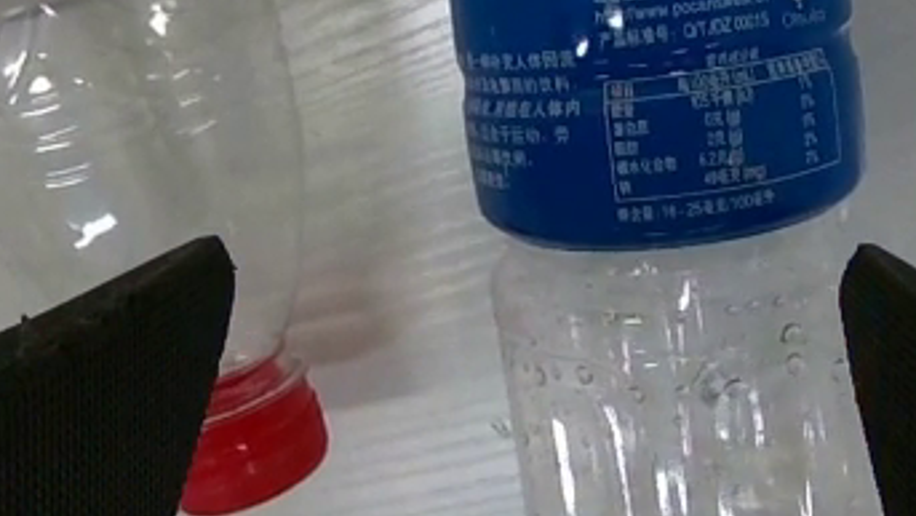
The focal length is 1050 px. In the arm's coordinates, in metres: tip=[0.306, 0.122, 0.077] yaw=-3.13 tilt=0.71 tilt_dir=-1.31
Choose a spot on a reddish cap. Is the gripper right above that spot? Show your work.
Reddish cap: pixel (263, 447)
Where the gripper would land: (552, 245)
Gap right in the picture ~ -0.061 m
Gap up in the picture ~ -0.048 m
Picture right, in the arm's axes = (cos(yaw), sin(yaw)) = (cos(-3.13), sin(-3.13)) = (-1.000, -0.012)
Picture up, in the arm's axes = (-sin(yaw), cos(yaw)) = (0.012, -1.000)
Move = gap right * picture right + gap up * picture up = -0.061 * (-1.000, -0.012) + (-0.048) * (0.012, -1.000) = (0.060, 0.049) m
New position = tip + move = (0.306, 0.122) + (0.060, 0.049) = (0.366, 0.171) m
Distance to move = sqrt(0.060**2 + 0.049**2) = 0.077 m
Lined up (within 0.02 m)? 0.077 >= 0.02, so no
